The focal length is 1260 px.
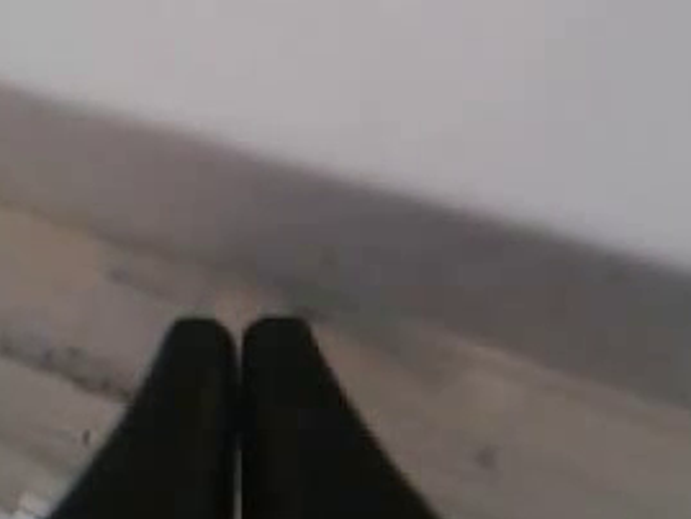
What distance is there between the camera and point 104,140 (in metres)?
0.086

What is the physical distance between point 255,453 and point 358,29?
3.4cm

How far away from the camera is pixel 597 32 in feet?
0.246

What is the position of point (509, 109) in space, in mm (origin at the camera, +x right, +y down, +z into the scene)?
(10, -9, 73)

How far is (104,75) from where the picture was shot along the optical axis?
8.4 cm

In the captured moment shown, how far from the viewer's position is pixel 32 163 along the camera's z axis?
0.095 metres

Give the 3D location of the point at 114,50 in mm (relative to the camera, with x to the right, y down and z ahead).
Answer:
(-16, -14, 85)

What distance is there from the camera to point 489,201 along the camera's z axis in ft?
0.234

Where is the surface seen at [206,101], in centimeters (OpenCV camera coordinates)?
(-0.9, -1.0, 8.0)

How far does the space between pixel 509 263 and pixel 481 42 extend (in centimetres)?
1.4

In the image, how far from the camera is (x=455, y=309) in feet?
0.269

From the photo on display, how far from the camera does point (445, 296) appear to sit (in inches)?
3.20

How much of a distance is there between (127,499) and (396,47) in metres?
0.035

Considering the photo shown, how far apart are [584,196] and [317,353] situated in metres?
0.045

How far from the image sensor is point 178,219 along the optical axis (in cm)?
9.1

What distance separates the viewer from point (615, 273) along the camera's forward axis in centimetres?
7.0
